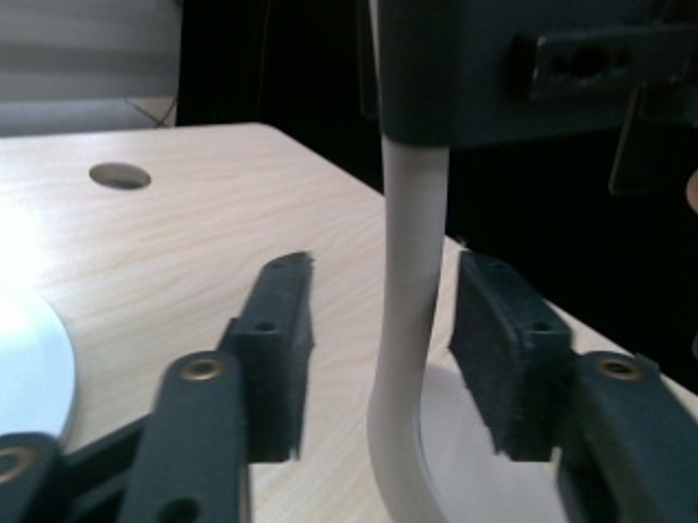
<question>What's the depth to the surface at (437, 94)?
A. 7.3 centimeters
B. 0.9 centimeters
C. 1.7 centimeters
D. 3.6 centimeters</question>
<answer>A</answer>
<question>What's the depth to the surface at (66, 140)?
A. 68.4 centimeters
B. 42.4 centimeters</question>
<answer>B</answer>
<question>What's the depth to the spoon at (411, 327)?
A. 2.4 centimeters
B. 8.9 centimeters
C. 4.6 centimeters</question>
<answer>B</answer>
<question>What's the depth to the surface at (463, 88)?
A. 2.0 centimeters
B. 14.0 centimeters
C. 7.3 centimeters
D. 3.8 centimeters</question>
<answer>C</answer>
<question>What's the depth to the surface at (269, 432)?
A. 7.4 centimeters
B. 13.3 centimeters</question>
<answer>A</answer>
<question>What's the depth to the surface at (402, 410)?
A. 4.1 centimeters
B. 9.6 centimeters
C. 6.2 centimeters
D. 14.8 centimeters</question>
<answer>B</answer>
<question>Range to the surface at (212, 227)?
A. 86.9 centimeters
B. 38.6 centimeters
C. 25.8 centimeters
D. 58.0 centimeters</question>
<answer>B</answer>
